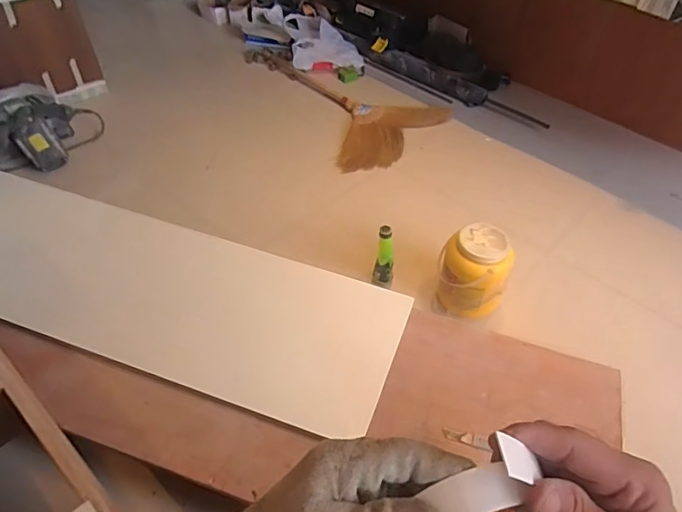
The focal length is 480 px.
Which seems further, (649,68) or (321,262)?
(649,68)

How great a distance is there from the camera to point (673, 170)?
1.58 m

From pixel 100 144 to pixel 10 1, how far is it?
452mm

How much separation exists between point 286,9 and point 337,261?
1.41m

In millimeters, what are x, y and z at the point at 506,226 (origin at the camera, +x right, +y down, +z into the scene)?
(528, -94, 1495)

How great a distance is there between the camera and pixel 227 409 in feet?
2.95

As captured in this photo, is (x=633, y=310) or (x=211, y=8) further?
(x=211, y=8)

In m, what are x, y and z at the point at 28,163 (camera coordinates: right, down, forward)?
(-0.964, -0.287, 1.601)

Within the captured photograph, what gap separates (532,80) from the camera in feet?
6.77

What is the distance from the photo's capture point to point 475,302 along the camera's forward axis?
1.11 meters

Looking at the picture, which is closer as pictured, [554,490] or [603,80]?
[554,490]

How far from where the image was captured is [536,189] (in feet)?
5.23

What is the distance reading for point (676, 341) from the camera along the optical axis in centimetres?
112.4

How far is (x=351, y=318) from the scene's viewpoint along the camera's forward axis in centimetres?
107.1

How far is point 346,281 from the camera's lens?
1.14 meters

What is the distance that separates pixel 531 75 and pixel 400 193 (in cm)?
97.7

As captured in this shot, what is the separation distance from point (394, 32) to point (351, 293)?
4.763 feet

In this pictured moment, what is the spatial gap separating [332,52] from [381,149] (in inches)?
25.01

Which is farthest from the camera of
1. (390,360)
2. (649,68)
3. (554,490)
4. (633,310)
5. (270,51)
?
(270,51)

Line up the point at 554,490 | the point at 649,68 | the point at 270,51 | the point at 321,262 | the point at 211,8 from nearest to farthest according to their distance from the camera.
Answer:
the point at 554,490 < the point at 321,262 < the point at 649,68 < the point at 270,51 < the point at 211,8

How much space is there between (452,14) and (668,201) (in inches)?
47.40

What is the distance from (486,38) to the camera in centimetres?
207.6

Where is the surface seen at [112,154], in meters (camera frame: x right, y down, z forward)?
(-0.751, -0.336, 1.677)
